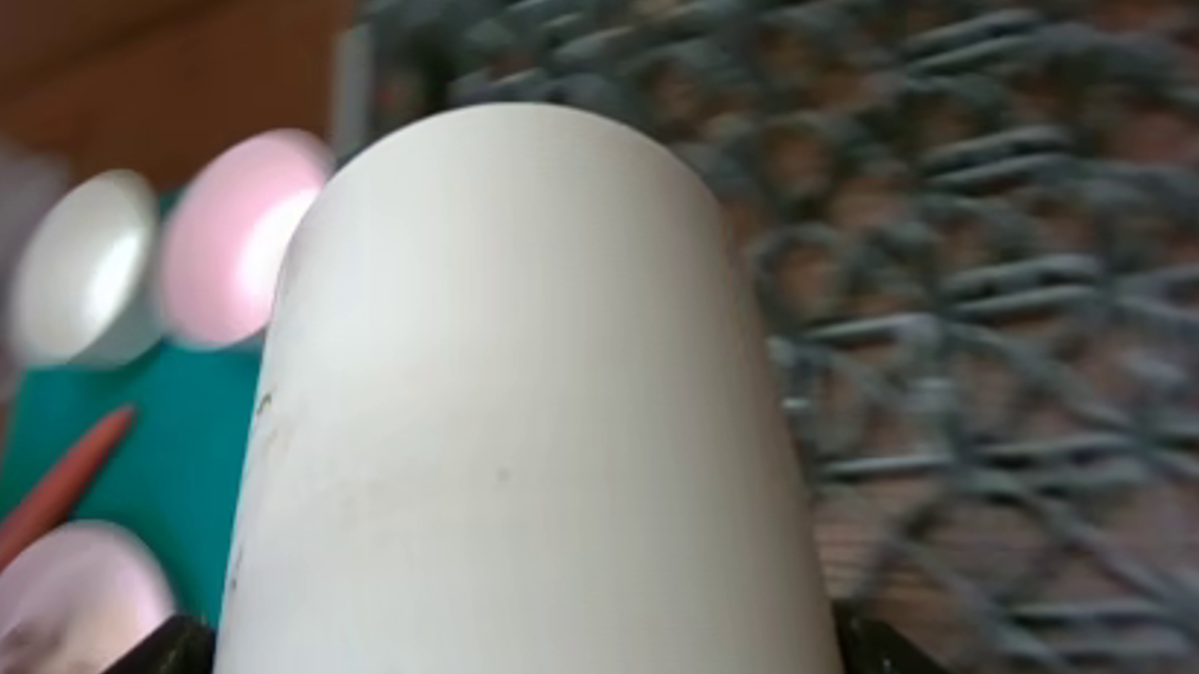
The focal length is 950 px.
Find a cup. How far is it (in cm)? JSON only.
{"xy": [529, 447], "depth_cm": 8.2}
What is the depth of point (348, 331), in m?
0.096
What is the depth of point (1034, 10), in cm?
36.5
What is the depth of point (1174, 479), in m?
0.300
